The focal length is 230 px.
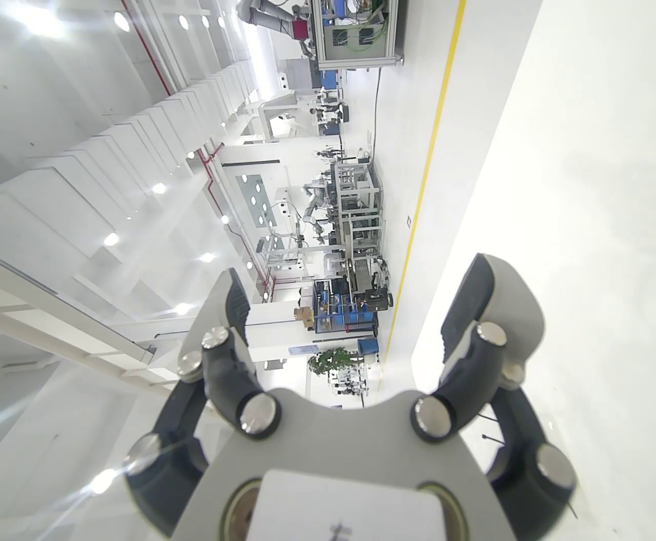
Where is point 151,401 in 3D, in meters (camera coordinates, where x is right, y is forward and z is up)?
(-6.435, 7.507, -4.866)

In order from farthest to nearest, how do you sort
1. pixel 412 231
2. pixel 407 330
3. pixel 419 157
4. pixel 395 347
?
pixel 395 347, pixel 407 330, pixel 412 231, pixel 419 157

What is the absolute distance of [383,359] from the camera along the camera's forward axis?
231.36 inches

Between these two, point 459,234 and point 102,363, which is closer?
point 459,234

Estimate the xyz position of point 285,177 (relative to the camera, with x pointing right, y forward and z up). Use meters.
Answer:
(-3.123, 11.460, 3.840)

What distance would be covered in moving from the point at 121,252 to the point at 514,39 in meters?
11.003

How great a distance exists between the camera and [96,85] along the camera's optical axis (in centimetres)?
765.4

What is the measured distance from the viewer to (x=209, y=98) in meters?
10.631

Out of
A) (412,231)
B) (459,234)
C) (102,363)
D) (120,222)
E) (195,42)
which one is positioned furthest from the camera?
(195,42)

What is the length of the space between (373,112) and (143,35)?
409.92 inches

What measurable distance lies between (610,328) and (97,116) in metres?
12.706

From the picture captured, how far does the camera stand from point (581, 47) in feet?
0.647

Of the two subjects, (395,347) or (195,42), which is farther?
(195,42)

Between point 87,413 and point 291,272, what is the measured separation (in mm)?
6877

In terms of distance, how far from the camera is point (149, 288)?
847.2cm

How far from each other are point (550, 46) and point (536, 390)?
377 mm

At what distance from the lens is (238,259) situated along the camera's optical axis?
12965mm

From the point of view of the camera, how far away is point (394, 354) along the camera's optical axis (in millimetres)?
4432

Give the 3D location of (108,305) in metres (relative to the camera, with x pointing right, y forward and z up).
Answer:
(-7.169, 6.842, -1.565)

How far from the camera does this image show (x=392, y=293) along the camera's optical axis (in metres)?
4.111

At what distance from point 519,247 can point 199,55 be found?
1515.4 centimetres

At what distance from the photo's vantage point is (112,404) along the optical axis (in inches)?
260.95

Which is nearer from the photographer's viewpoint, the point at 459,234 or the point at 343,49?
the point at 459,234
